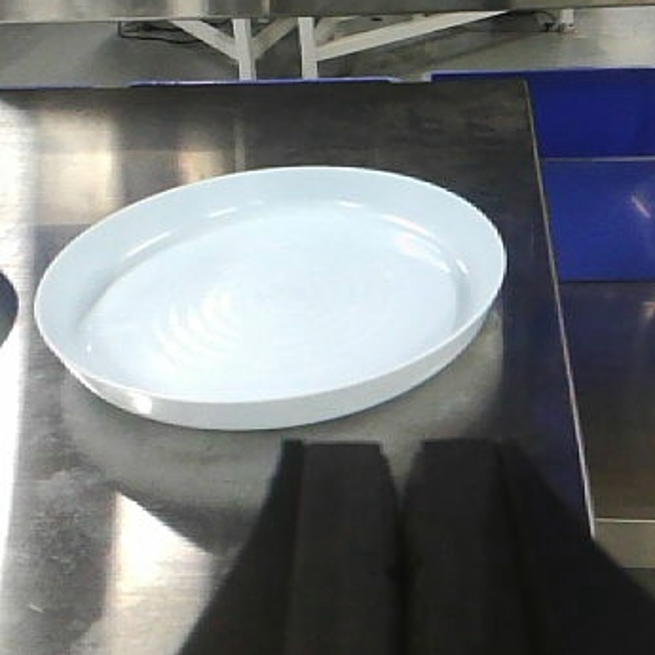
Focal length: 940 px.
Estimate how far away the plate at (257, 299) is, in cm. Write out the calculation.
True size ≈ 17.4 cm
Edges: (42, 333), (504, 262)
Size in the image = √((504 - 42)² + (333 - 262)²) = 467 px
Distance from the camera = focal length × true size / size in the image = 940 × 17.4 / 467 = 35.0 cm
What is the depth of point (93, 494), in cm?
29.3
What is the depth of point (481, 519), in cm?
9.7
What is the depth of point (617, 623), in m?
0.080
